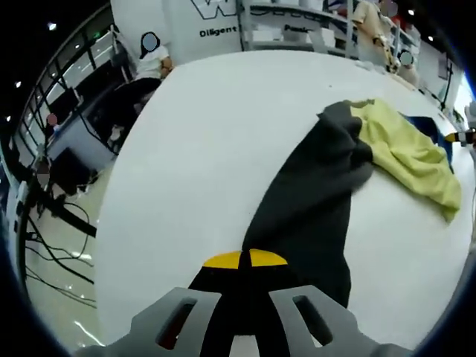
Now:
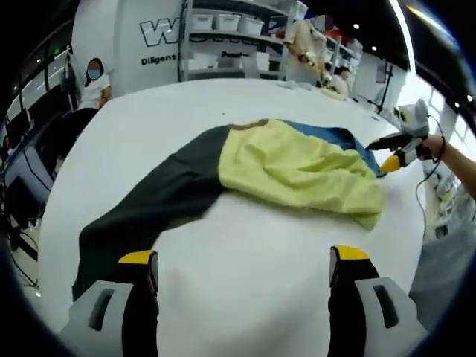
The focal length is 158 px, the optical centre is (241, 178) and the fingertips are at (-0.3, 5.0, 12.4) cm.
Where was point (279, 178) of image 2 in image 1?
[403, 163]
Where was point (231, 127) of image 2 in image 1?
[350, 104]
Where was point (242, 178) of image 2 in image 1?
[387, 158]
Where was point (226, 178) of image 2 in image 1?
[378, 156]
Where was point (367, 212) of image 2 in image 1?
[452, 207]
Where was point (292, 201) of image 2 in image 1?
[417, 188]
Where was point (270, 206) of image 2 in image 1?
[401, 188]
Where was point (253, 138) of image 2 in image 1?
[376, 118]
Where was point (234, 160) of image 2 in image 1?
[369, 138]
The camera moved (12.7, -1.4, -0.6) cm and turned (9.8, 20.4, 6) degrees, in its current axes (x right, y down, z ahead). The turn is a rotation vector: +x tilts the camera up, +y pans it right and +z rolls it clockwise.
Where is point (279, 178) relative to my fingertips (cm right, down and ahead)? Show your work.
In image 1: (403, 163)
Lens distortion: too large to triangulate
Depth by eye ~ 22.9 cm
Right of the camera = (x - centre x) * depth / focal length = (279 - 241) * 22.9 / 158 = 5.5 cm
Down from the camera = (y - centre y) * depth / focal length = (178 - 178) * 22.9 / 158 = 0.0 cm
From the fingertips = (right, down, depth) - fingertips = (5.5, 0.0, 22.9) - (-0.3, 5.0, 12.4) = (5.8, -5.0, 10.5) cm
If I closed now, would that point be between the fingertips? no
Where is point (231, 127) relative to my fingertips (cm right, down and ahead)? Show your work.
In image 1: (350, 104)
Lens distortion: too large to triangulate
Depth by eye ~ 32.4 cm
Right of the camera ~ -2.0 cm
Down from the camera ~ -10.7 cm
From the fingertips = (right, down, depth) - fingertips = (-2.0, -10.7, 32.4) - (-0.3, 5.0, 12.4) = (-1.7, -15.7, 20.0) cm
If I closed now, would that point be between the fingertips? no
